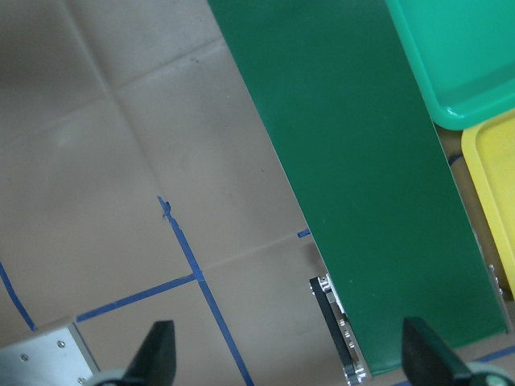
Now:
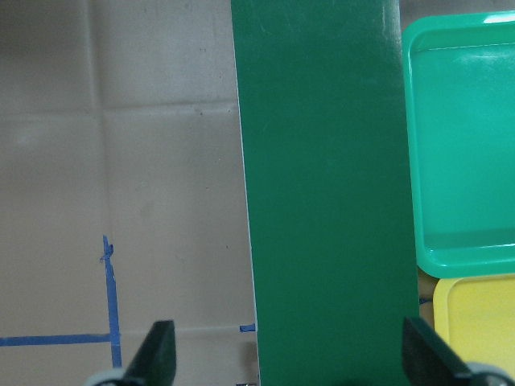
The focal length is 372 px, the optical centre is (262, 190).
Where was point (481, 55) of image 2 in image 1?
out of view
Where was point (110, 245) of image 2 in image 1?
[166, 202]
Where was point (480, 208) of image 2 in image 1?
[486, 50]
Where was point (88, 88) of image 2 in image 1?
[96, 76]
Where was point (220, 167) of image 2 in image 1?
[231, 103]
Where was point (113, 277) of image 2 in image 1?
[178, 228]
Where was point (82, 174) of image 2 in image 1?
[120, 151]
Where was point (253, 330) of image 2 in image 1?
[309, 233]
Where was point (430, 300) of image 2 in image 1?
[460, 155]
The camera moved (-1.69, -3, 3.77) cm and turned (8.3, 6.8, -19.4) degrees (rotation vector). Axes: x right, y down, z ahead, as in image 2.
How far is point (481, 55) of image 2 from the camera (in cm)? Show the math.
In image 1: out of view, so can't triangulate
Depth ≈ 39.7 cm
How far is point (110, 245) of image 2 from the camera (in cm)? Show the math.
In image 1: (166, 202)
Lens distortion: small
With the camera's turn undone = (166, 202) rotated by (-8.3, -6.8, 19.4) degrees = (109, 215)
Shift in y = 215 - 245 = -30 px
Pixels from centre = 215 - 190 = 25 px
Depth = (focal length · move down - pixels from centre · move ahead) / shift = (372 · (-3) - 25 · 3.77) / (-30) = (-1116 - 94.25) / (-30) = -1210.25 / (-30) = 40.3 cm
